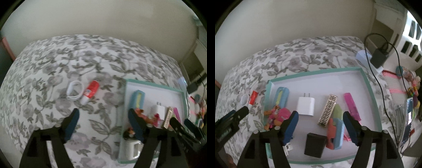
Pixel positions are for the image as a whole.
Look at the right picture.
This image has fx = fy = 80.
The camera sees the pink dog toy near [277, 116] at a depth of 5.4in.
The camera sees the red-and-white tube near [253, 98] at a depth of 8.0in.
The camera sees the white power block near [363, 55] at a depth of 9.5in.
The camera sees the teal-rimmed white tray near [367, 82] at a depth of 7.6in.
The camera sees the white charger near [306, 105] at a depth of 6.8in.
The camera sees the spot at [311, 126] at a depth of 6.9in.
